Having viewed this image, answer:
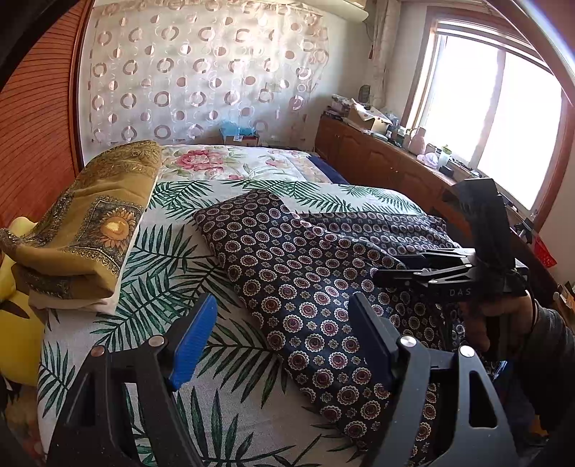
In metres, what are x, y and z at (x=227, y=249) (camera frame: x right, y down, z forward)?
(-0.054, 0.007, 0.215)

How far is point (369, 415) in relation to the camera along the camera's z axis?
0.112 meters

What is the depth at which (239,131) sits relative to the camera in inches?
64.66

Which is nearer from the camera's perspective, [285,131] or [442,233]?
[442,233]

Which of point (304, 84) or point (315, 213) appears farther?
point (304, 84)

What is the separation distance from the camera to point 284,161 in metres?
1.193

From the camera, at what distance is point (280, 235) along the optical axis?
24.0cm

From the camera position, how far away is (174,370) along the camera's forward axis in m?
0.060

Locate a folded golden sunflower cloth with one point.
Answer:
(89,220)

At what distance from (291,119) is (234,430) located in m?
2.107

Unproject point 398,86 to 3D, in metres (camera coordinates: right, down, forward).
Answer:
(1.010, -1.357, 1.382)

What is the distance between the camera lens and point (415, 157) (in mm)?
1219

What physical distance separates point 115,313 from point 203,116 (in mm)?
1850

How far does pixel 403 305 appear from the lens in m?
0.195

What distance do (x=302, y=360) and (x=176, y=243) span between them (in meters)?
0.174

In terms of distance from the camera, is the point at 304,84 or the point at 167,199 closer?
the point at 167,199

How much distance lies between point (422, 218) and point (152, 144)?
495mm

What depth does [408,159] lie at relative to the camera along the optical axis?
118.6cm
